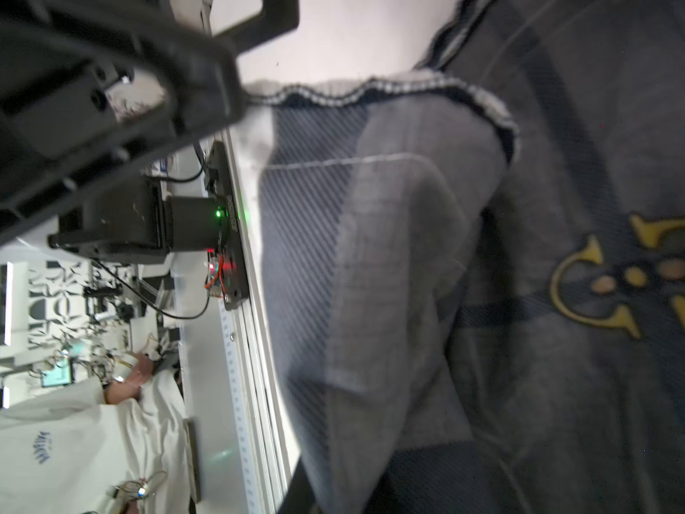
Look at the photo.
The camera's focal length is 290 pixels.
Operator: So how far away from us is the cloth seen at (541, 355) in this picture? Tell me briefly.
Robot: Estimated at 101 millimeters.
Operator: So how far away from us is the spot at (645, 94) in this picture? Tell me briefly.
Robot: Estimated at 78 millimeters.
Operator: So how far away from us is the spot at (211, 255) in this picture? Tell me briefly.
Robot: Estimated at 353 millimeters.
